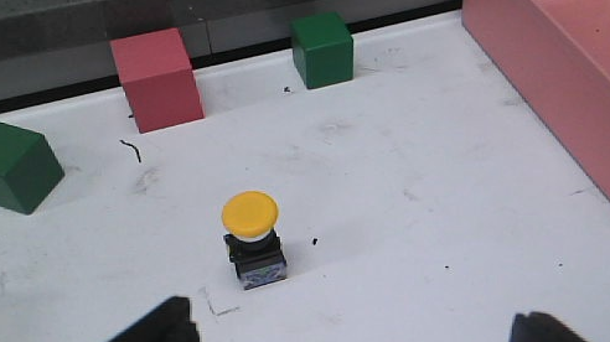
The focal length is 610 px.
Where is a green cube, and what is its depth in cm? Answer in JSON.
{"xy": [15, 170], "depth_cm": 46.6}
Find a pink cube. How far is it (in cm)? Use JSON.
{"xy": [154, 65], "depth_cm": 51.7}
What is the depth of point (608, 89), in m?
0.469
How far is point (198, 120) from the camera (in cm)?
56.5
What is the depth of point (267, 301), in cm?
45.2
